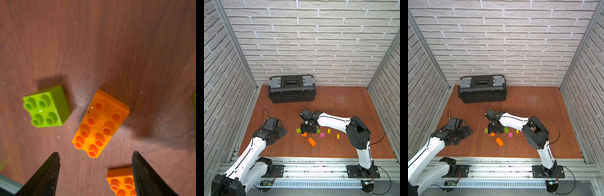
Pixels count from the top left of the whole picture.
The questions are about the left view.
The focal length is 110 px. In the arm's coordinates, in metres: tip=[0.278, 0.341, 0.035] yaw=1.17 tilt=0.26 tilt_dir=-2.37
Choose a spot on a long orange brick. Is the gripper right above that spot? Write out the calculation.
Long orange brick: at (101, 124)
Going straight down, the gripper lands at: (100, 149)
Offset right in the image: about 0.000 m
Offset up in the image: about 0.024 m
Image right, in the arm's axes = (cos(yaw), sin(yaw)) = (cos(1.17), sin(1.17)) = (0.390, 0.921)
Image up, in the arm's axes = (-sin(yaw), cos(yaw)) = (-0.921, 0.390)
Move = offset right * image right + offset up * image up = 0.000 * (0.390, 0.921) + 0.024 * (-0.921, 0.390) = (-0.022, 0.009) m
Goal = tip + move = (0.278, 0.341) + (-0.022, 0.009) = (0.256, 0.350) m
Distance to move = sqrt((-0.022)^2 + 0.009^2) = 0.024 m
Lined up (within 0.02 m)? 0.024 >= 0.02, so no
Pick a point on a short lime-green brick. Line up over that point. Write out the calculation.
Short lime-green brick: at (46, 106)
Going straight down, the gripper lands at: (100, 149)
Offset right in the image: about -0.047 m
Offset up in the image: about 0.039 m
Image right, in the arm's axes = (cos(yaw), sin(yaw)) = (cos(1.17), sin(1.17)) = (0.390, 0.921)
Image up, in the arm's axes = (-sin(yaw), cos(yaw)) = (-0.921, 0.390)
Move = offset right * image right + offset up * image up = -0.047 * (0.390, 0.921) + 0.039 * (-0.921, 0.390) = (-0.054, -0.028) m
Goal = tip + move = (0.278, 0.341) + (-0.054, -0.028) = (0.224, 0.313) m
Distance to move = sqrt((-0.054)^2 + (-0.028)^2) = 0.061 m
Lined up before moving (within 0.02 m)? 0.061 >= 0.02, so no
